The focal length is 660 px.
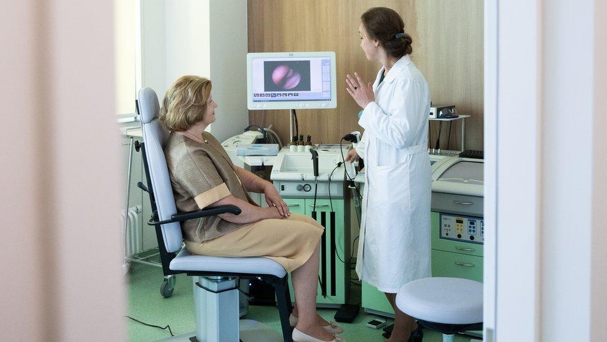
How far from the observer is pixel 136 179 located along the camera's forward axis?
432 cm

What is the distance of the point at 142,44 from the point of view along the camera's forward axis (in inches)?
165

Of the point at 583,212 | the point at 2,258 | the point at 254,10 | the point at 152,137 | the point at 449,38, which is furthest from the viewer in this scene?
the point at 254,10

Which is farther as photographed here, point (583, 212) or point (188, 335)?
point (188, 335)

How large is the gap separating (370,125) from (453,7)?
4.10ft

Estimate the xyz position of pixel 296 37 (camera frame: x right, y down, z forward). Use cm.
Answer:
(-5, -87, 432)

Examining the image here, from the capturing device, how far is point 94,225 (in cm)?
68

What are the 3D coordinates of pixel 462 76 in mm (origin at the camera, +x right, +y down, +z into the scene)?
(897, -533, 3730)

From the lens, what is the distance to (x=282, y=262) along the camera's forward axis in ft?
8.42

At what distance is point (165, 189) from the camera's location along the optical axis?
2.53 metres

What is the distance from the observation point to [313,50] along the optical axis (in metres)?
4.28

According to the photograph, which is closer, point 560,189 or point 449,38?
point 560,189

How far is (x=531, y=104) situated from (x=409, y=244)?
150 cm

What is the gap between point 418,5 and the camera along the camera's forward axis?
3861mm

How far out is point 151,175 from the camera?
2.54 meters

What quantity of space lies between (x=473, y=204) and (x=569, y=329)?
1618 millimetres

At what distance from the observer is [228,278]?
2.66 meters

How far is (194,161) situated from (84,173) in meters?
1.91

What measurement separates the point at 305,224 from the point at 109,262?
2.05 m

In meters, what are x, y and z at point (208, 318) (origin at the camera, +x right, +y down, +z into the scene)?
(-0.39, 0.60, 2.72)

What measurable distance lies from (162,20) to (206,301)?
225 centimetres

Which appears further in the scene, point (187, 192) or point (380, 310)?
point (380, 310)

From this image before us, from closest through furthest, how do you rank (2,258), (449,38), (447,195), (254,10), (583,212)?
(2,258)
(583,212)
(447,195)
(449,38)
(254,10)
